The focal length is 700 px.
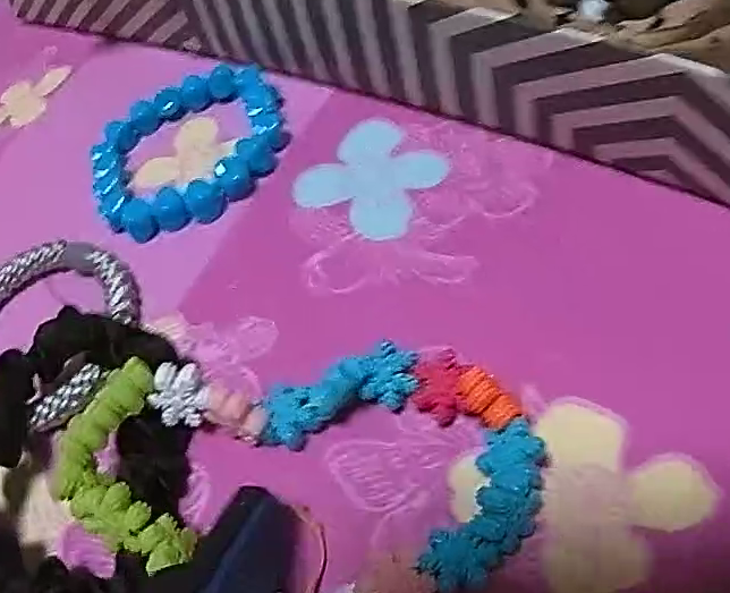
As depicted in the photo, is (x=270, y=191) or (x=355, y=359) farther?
(x=270, y=191)

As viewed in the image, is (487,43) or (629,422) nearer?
(629,422)

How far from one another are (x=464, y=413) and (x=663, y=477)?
4.0 cm

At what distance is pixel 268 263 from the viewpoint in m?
0.166

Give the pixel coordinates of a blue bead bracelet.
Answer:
(171, 211)

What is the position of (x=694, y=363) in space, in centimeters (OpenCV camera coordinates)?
(6.5, 1.3, 12.8)

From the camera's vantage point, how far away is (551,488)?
0.120m

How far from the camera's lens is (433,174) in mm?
174

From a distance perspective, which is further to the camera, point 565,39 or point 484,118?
point 484,118

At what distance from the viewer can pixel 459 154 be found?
176 mm

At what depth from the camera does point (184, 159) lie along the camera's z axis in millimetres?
197

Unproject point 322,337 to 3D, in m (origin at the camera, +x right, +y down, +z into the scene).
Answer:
(-0.009, 0.009, 0.150)

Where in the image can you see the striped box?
[511,75]

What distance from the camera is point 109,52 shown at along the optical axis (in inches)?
9.87

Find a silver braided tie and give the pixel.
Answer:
(1, 290)

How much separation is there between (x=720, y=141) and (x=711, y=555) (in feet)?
0.288

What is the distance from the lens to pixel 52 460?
0.144 m

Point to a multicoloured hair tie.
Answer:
(500, 483)

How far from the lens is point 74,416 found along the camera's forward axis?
14.7cm

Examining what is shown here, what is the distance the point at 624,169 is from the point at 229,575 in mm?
130

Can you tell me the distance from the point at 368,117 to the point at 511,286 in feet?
0.237
